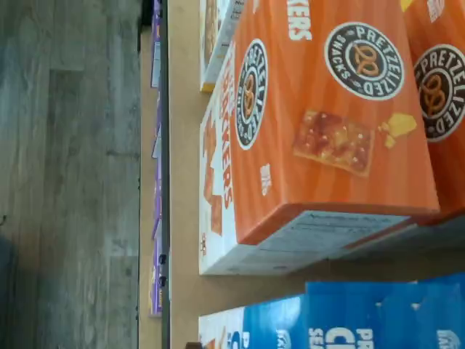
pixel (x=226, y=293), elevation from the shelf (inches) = 0.0
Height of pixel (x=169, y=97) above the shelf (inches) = 0.0
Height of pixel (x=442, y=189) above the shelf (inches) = 6.0
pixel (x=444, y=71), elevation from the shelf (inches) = 6.9
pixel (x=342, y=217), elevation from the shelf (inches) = 7.6
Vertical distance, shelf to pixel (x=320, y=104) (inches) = 8.2
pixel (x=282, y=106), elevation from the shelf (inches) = 8.1
